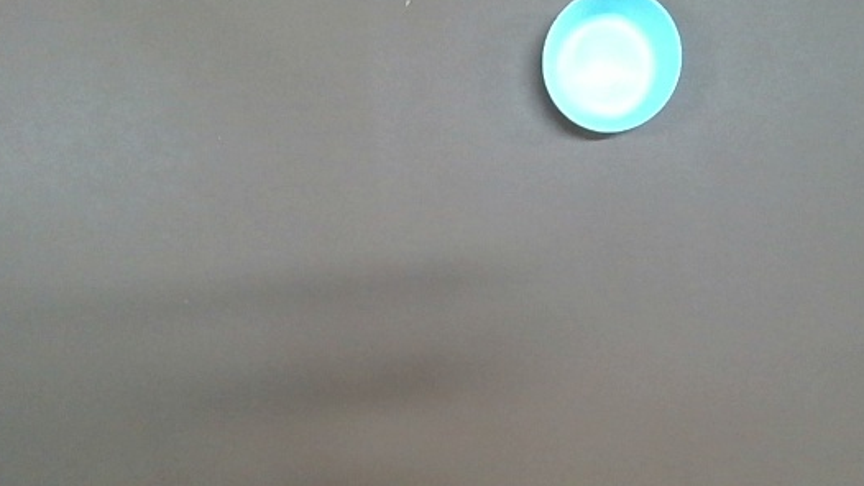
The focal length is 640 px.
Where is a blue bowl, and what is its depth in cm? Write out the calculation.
Pixel: (615, 45)
Endpoints: (542, 59), (680, 59)
Size in the image = 680 − 542 = 138 px
Physical size ≈ 12.2 cm
Distance from the camera = focal length × physical size / size in the image = 640 × 12.2 / 138 = 56.6 cm
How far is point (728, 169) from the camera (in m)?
0.598
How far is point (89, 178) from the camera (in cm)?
62.7
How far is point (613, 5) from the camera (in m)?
0.561
